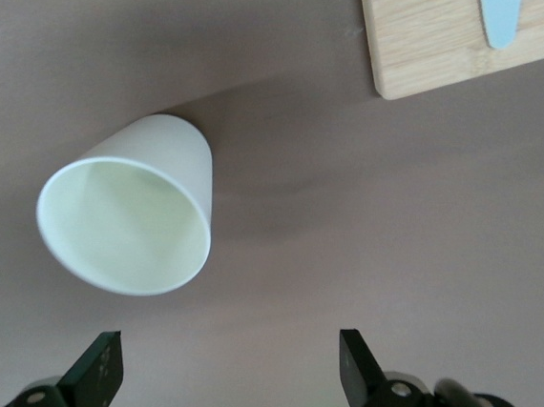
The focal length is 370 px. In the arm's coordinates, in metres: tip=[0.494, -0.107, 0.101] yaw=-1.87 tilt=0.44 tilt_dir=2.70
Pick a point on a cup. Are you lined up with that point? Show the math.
Cup: pixel (124, 212)
Where the gripper would land: (246, 210)
Offset right in the image ≈ -0.069 m
Offset up in the image ≈ 0.018 m
Image right, in the arm's axes = (cos(yaw), sin(yaw)) = (cos(-1.87), sin(-1.87)) = (-0.295, -0.956)
Image up, in the arm's axes = (-sin(yaw), cos(yaw)) = (0.956, -0.295)
Move = offset right × image right + offset up × image up = -0.069 × (-0.295, -0.956) + 0.018 × (0.956, -0.295) = (0.038, 0.061) m
New position = tip + move = (0.494, -0.107) + (0.038, 0.061) = (0.532, -0.046) m
Distance to move = √(0.038² + 0.061²) = 0.072 m
Lined up (within 0.02 m)? 0.072 ≥ 0.02, so no
